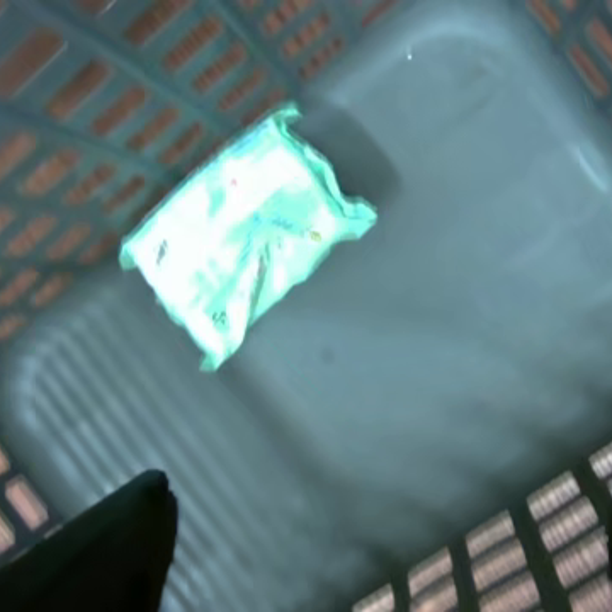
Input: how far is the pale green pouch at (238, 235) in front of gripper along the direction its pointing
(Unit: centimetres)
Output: 18.1 centimetres.
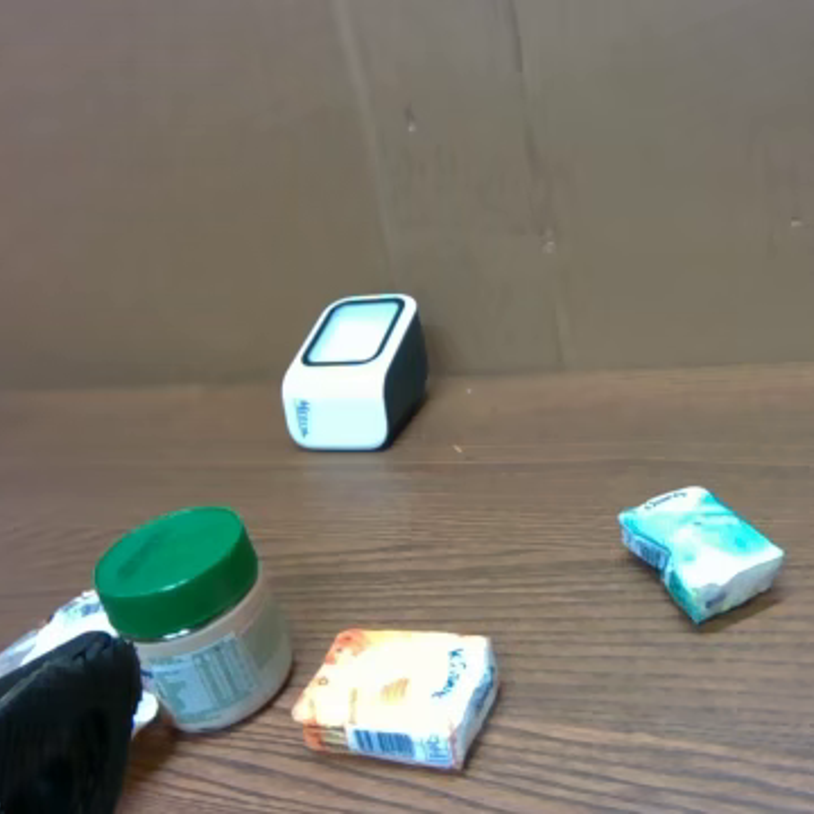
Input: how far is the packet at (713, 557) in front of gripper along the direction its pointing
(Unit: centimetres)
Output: 21.4 centimetres.
